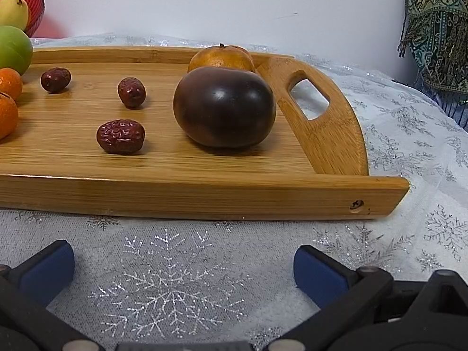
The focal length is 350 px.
**Of the dark brown round fruit at <222, 107> or the date at <119, 135>, which one would someone be wrong to call the one on the left in this photo?
[A] the dark brown round fruit
[B] the date**
A

**Suppose the dark brown round fruit at <222, 107> and the date at <119, 135> traded containers that were each made to measure. Which would end up not fitting, the date at <119, 135> or the dark brown round fruit at <222, 107>?
[A] the date
[B] the dark brown round fruit**
B

**Claim one says the date at <119, 135> is the smaller object; claim two says the dark brown round fruit at <222, 107> is the smaller object. Which is right, claim two or claim one?
[A] claim two
[B] claim one**
B

